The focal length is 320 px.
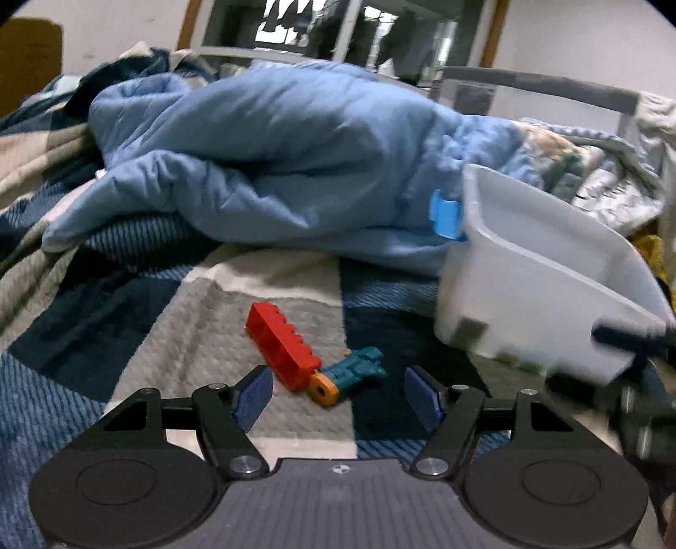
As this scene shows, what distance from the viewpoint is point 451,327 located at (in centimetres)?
29.1

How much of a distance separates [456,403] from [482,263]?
0.17 metres

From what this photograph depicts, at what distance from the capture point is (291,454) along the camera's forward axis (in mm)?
173

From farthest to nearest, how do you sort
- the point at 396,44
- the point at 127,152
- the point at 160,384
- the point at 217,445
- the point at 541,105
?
1. the point at 396,44
2. the point at 541,105
3. the point at 127,152
4. the point at 160,384
5. the point at 217,445

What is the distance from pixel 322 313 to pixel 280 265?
0.07m

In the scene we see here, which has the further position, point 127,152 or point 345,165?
point 127,152

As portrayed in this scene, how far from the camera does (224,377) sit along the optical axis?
20.7 centimetres

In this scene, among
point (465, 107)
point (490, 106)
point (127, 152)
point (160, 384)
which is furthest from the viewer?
point (465, 107)

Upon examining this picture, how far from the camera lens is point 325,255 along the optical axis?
35.6cm

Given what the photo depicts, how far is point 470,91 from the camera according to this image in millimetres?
995

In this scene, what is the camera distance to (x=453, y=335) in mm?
294

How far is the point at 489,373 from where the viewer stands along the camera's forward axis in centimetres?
27.7

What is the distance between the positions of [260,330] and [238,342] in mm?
22

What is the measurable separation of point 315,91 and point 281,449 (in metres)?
0.31

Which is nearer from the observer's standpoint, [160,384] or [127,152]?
[160,384]

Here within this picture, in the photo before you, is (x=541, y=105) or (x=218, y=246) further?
(x=541, y=105)

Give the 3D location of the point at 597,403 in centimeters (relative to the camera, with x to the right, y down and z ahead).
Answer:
(29.5, 11.7, 25.5)

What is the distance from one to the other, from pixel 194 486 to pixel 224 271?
27.2cm

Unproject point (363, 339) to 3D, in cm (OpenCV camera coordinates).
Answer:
(2.2, 3.4, 27.7)

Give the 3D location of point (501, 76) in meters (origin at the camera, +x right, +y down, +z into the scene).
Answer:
(0.587, -0.808, 0.806)

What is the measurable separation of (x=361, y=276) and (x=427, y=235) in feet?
0.32

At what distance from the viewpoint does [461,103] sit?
1063 millimetres

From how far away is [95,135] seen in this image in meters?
0.33
